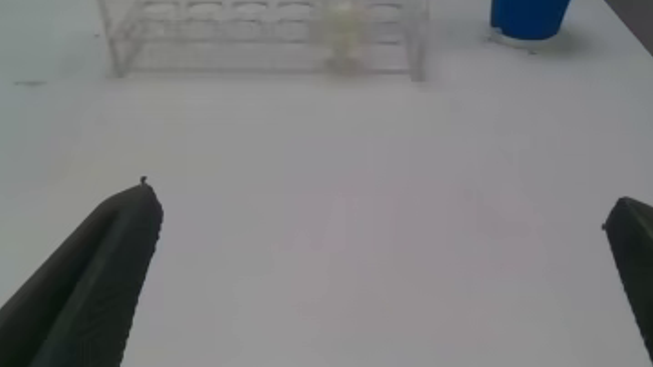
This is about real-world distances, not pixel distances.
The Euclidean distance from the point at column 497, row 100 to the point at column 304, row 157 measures 0.156 m.
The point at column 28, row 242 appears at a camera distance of 0.319 m.
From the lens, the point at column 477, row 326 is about 0.273 m away.
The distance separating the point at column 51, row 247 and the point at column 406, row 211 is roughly 0.195 m.
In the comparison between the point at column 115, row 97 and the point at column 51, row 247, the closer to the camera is the point at column 51, row 247.
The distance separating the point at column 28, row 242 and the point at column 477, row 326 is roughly 0.240 m.
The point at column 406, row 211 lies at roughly 0.339 m from the camera.
